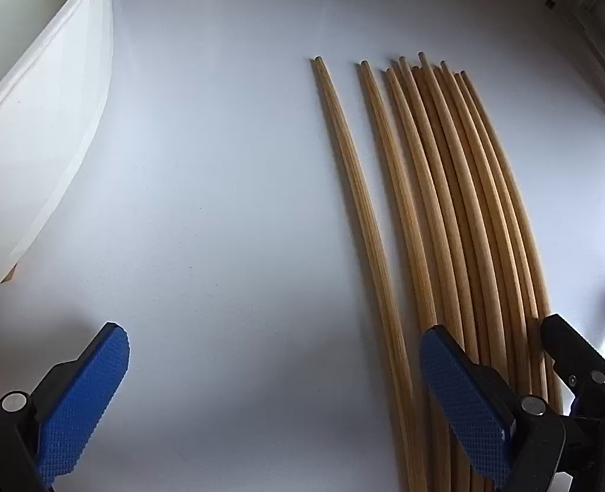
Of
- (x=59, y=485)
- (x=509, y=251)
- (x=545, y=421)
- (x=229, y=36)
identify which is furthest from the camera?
(x=229, y=36)

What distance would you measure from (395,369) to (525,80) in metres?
0.237

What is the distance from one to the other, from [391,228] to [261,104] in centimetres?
8.8

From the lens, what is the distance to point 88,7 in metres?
0.089

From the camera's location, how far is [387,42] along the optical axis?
0.675ft

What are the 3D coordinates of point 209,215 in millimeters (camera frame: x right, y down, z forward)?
(-38, -12, 147)

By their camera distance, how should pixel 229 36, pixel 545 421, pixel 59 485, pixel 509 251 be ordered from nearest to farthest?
pixel 545 421 → pixel 59 485 → pixel 509 251 → pixel 229 36

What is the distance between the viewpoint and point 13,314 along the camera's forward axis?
0.386ft

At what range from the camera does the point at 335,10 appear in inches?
8.35

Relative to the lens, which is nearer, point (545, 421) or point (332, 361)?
point (545, 421)

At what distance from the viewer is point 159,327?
0.421 ft

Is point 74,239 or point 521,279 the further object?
point 521,279

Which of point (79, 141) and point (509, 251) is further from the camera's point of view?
point (509, 251)

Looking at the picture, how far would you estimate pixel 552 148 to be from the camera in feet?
0.652

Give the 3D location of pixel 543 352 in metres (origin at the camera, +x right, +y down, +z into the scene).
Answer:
(0.117, 0.052, 0.143)

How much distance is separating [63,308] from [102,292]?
0.020 metres

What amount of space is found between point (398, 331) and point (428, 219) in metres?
0.054

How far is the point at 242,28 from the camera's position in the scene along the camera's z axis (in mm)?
192

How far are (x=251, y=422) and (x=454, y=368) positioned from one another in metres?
0.074

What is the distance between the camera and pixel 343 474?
11.9cm

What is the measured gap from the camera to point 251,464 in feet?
0.381

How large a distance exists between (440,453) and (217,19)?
10.33 inches

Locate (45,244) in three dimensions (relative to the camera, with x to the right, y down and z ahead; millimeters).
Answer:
(-112, 1, 131)
